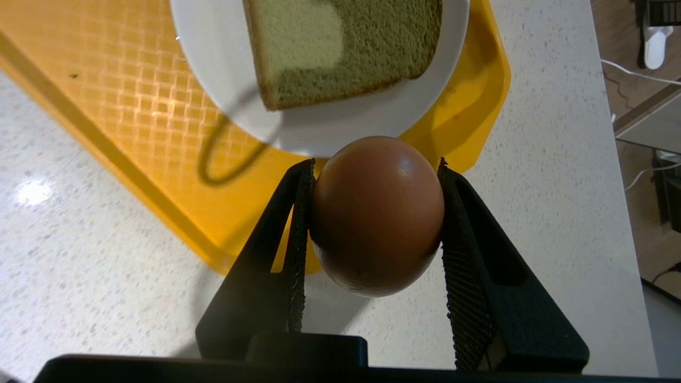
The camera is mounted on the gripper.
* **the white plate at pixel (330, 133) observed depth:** 260 millimetres
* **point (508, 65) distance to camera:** 278 millimetres
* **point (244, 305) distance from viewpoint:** 70 millimetres
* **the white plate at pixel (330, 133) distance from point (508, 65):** 157 millimetres
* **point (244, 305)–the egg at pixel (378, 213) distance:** 40 millimetres
